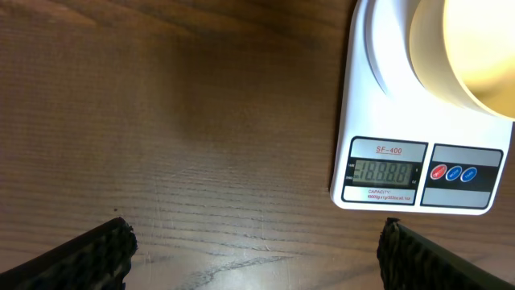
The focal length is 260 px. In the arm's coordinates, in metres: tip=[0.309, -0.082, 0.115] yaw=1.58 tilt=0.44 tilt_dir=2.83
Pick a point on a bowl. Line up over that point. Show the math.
Bowl: pixel (467, 48)
Going straight down, the gripper lands at: (236, 179)
Gap right in the image ≈ 0.167 m
Gap up in the image ≈ 0.101 m
Image right, in the arm's axes = (cos(yaw), sin(yaw)) = (cos(1.58), sin(1.58)) = (-0.009, 1.000)
Image up, in the arm's axes = (-sin(yaw), cos(yaw)) = (-1.000, -0.009)
Move = gap right × image right + gap up × image up = 0.167 × (-0.009, 1.000) + 0.101 × (-1.000, -0.009) = (-0.103, 0.166) m
Goal = tip + move = (0.309, -0.082) + (-0.103, 0.166) = (0.206, 0.084) m
Length of the move = √((-0.103)² + 0.166²) = 0.195 m
Lined up to begin with (within 0.02 m)? 0.195 ≥ 0.02, so no
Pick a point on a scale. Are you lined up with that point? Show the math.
Scale: pixel (378, 97)
Going straight down, the gripper lands at: (236, 179)
Gap right in the image ≈ 0.109 m
Gap up in the image ≈ 0.068 m
Image right, in the arm's axes = (cos(yaw), sin(yaw)) = (cos(1.58), sin(1.58)) = (-0.009, 1.000)
Image up, in the arm's axes = (-sin(yaw), cos(yaw)) = (-1.000, -0.009)
Move = gap right × image right + gap up × image up = 0.109 × (-0.009, 1.000) + 0.068 × (-1.000, -0.009) = (-0.069, 0.108) m
Goal = tip + move = (0.309, -0.082) + (-0.069, 0.108) = (0.240, 0.026) m
Length of the move = √((-0.069)² + 0.108²) = 0.128 m
Lined up (within 0.02 m)? 0.128 ≥ 0.02, so no
